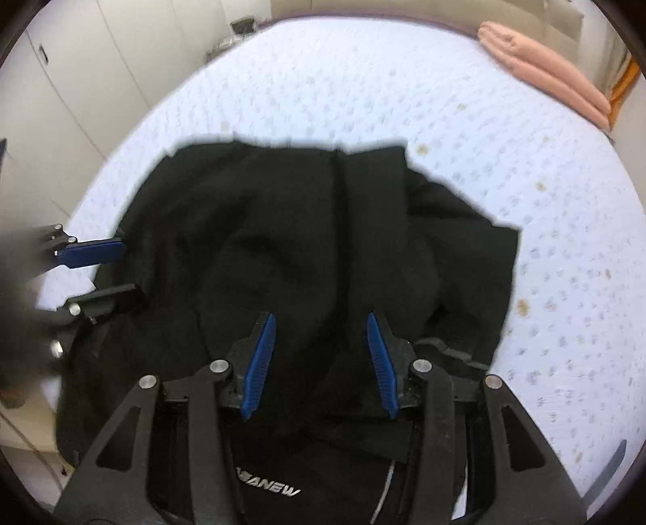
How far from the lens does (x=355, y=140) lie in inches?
15.81

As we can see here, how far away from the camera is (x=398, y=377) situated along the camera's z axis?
0.248ft

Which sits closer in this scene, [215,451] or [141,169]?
[215,451]

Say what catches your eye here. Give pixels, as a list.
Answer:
- folded pink blanket [544, 76]

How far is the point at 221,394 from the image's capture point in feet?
0.225

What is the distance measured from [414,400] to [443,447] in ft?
0.074

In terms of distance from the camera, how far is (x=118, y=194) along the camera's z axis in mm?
436

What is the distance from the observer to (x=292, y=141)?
41.8cm

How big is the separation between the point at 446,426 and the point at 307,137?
466 mm

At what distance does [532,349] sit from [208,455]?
1.085 ft

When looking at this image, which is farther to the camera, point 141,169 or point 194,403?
point 141,169

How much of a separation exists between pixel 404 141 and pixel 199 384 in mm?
454

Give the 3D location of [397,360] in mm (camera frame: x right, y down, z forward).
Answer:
(26, 34, 84)

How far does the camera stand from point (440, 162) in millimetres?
360

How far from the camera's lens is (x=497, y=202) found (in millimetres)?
314

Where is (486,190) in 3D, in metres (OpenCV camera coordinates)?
(0.260, -0.122, 0.327)

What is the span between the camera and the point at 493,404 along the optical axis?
0.056 m
